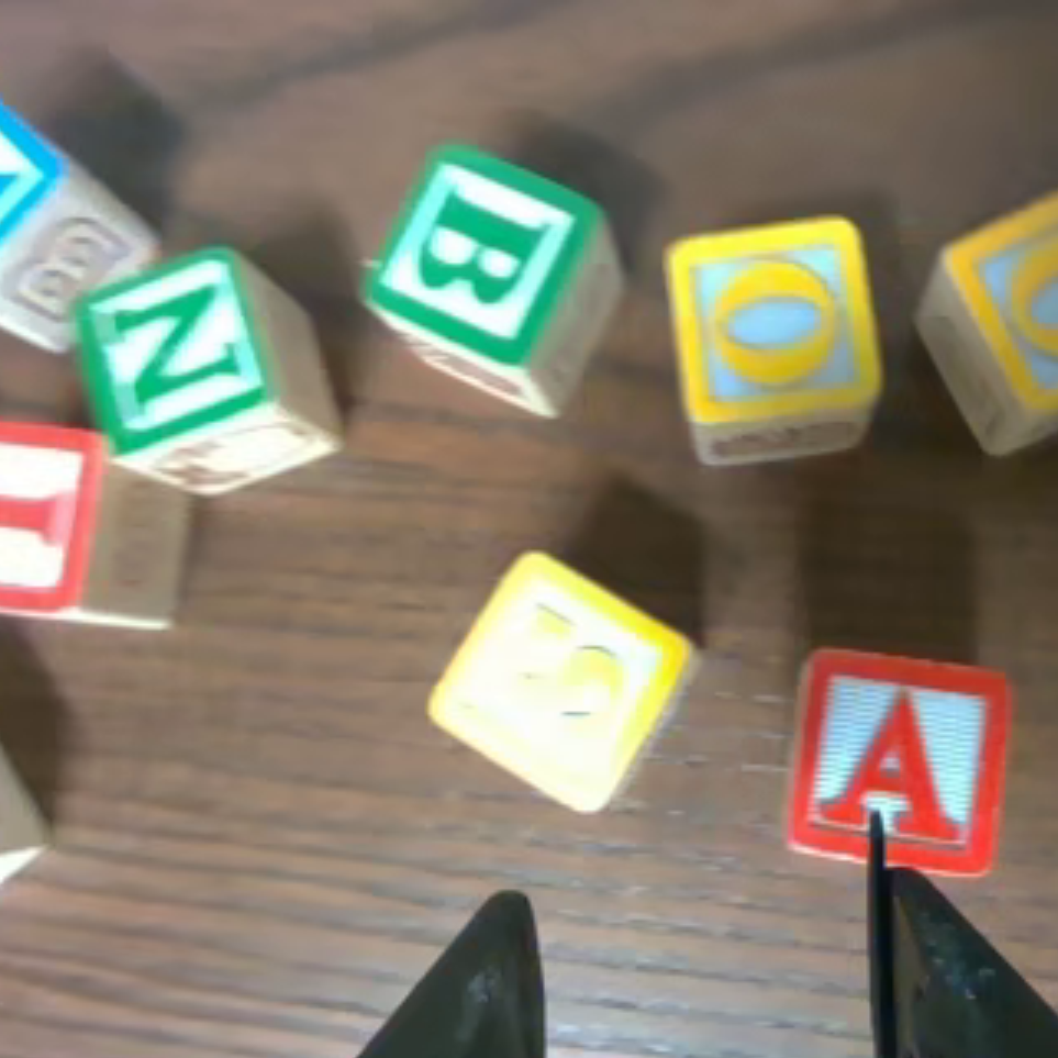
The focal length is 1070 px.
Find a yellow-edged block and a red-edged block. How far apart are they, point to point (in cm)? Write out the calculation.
Yellow-edged block: at (766, 281), depth ≈ 16.4 cm
Red-edged block: at (904, 720), depth ≈ 15.5 cm
Gap in the image plane ≈ 6.9 cm
Depth gap = 16.4 - 15.5 = 0.9 cm
Straight-line distance = √(gap in the image plane² + depth gap²) = √(6.9² + 0.9²) = 7.0 cm
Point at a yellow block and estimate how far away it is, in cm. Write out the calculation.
Pixel: (568, 674)
Edge pixels: (472, 627), (649, 737)
Apparent size = √((649 - 472)² + (737 - 627)²) = 208 px
Real size ≈ 3.1 cm
Depth = focal length · real size / apparent size = 1070 · 3.1 / 208 = 15.9 cm
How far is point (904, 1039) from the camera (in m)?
0.08
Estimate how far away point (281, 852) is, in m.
0.19
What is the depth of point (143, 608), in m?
0.19
